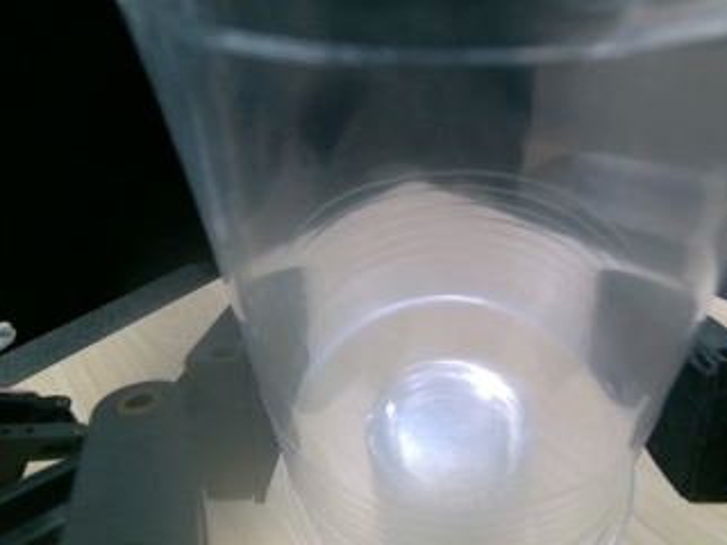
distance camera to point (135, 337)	49 cm
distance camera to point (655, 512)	28 cm
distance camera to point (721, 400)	7 cm
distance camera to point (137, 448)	6 cm
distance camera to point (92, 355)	48 cm
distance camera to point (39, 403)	29 cm
